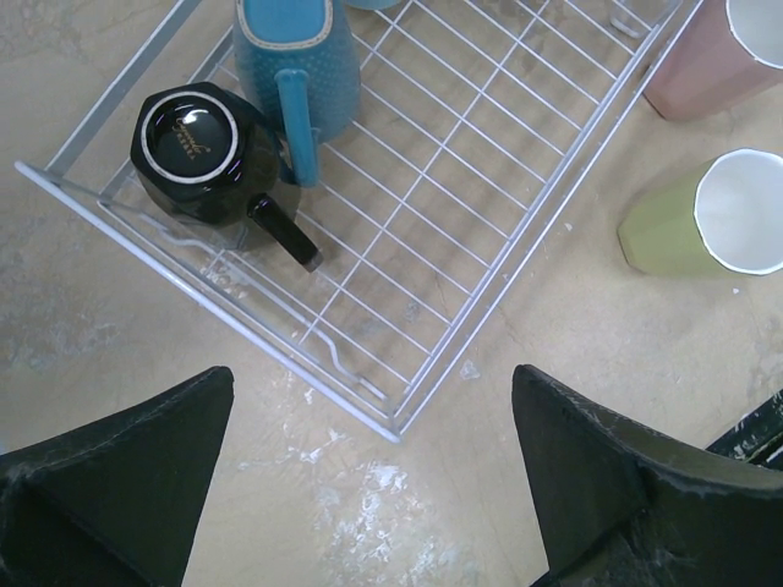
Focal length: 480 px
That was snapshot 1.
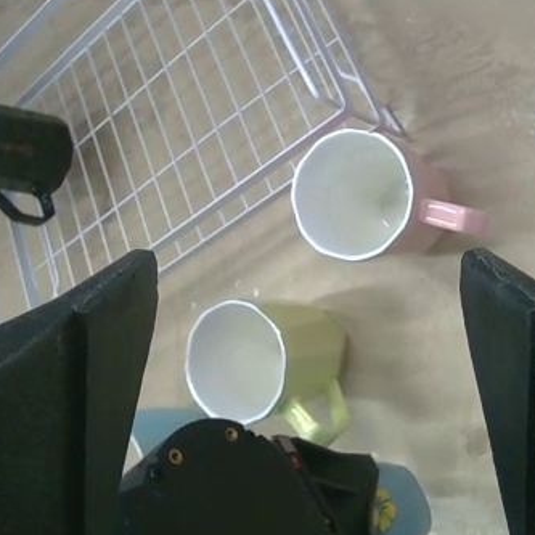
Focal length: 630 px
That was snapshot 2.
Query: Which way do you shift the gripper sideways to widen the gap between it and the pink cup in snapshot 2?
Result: left
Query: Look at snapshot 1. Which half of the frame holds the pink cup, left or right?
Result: right
